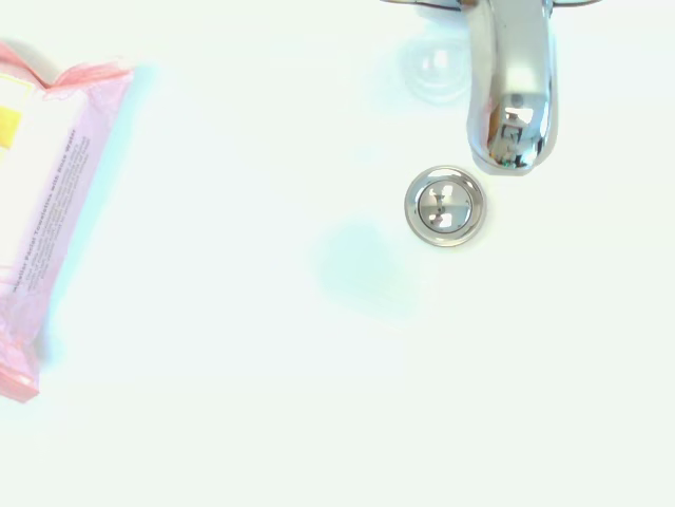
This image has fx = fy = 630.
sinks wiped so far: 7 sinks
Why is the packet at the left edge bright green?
It isn't green; it's mostly pink.

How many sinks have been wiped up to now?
So far, 7 sinks have been wiped.

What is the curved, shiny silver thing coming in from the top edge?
It looks like the spout of a chrome faucet.

Next, the distance between point (259, 412) and the round drain at pixel (445, 206).
From point (259, 412) to the round drain at pixel (445, 206) it is 19.2 centimeters.

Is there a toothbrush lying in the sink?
No, there's no toothbrush.

